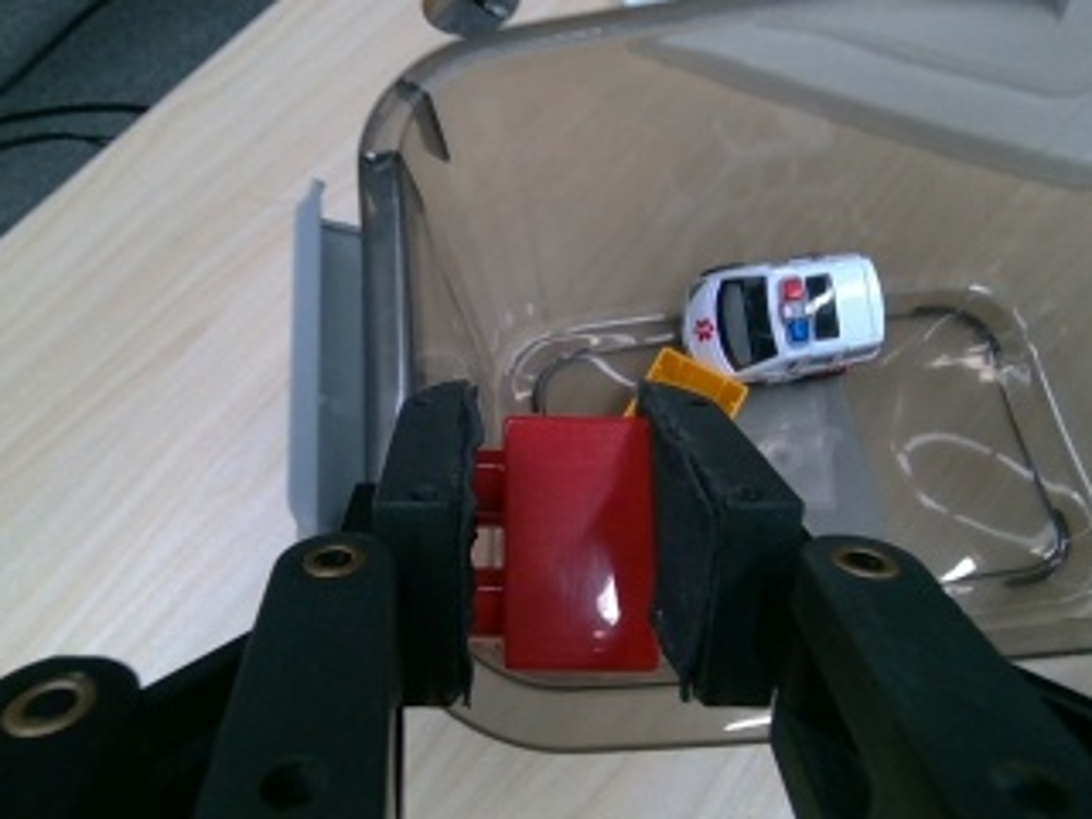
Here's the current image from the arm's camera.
In the real world, the longest dimension of the white toy car is about 0.063 meters.
To grasp the white toy car, the gripper must open about 0.037 meters.
